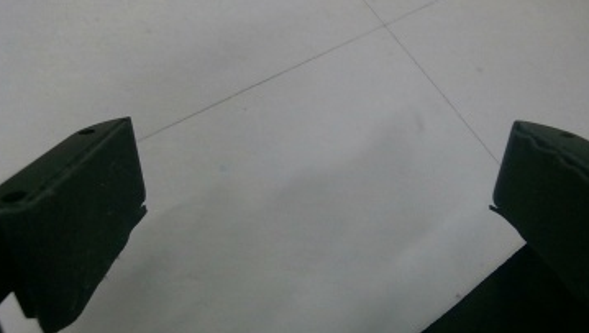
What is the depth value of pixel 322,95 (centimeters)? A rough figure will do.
About 14 centimeters
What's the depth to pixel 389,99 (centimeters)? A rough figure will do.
About 15 centimeters
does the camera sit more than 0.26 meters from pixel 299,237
No
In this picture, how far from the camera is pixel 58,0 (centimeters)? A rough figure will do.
About 14 centimeters
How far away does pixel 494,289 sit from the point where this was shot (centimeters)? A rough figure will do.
About 13 centimeters
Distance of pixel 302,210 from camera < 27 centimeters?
Yes
